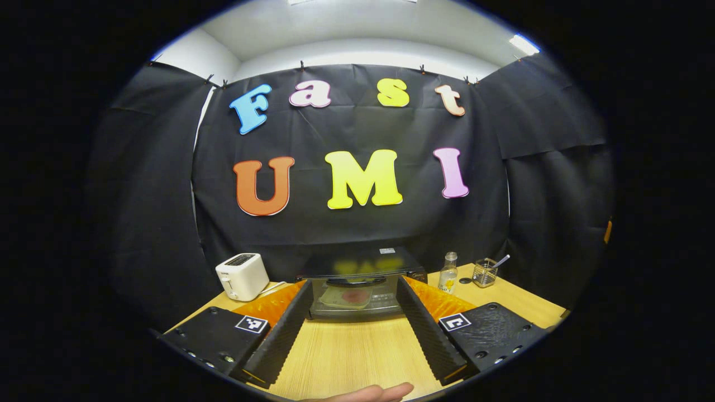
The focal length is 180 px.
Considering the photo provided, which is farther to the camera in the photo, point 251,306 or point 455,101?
point 455,101

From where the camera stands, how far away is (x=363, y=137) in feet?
2.51

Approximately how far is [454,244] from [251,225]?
0.94 metres

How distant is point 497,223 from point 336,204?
34.24 inches

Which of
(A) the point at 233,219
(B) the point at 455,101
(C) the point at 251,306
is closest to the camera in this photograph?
(C) the point at 251,306

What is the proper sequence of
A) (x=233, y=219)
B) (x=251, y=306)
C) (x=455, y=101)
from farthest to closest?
(x=455, y=101), (x=233, y=219), (x=251, y=306)

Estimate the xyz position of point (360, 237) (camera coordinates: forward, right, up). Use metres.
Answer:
(0.723, 0.022, -0.156)

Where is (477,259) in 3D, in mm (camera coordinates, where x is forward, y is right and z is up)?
(748, 655, -338)

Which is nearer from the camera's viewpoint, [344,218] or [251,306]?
[251,306]

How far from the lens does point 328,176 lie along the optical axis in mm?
731

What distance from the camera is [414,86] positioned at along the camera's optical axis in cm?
78.0

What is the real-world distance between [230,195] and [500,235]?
1413 mm

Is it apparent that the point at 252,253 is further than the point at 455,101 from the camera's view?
No

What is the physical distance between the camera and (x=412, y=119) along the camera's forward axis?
781 mm

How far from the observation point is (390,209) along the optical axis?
2.415 ft

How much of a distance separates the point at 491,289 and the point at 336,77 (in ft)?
4.22

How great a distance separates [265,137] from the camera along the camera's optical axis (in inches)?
27.92

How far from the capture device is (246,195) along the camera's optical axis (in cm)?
68.8

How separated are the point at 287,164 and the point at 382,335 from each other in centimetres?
77.7

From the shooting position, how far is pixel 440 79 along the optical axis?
77.5 cm

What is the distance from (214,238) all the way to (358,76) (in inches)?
47.86

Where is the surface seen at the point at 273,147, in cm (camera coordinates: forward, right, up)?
(71.8, -37.1, 29.7)

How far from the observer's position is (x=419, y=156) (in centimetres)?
75.9
